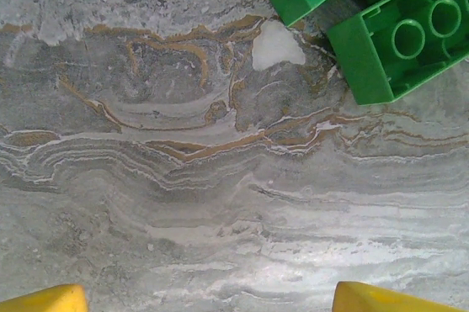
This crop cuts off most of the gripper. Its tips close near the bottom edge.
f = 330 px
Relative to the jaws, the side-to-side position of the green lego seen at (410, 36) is 7.0 cm to the right.
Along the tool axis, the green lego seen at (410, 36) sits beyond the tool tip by 5.7 cm.
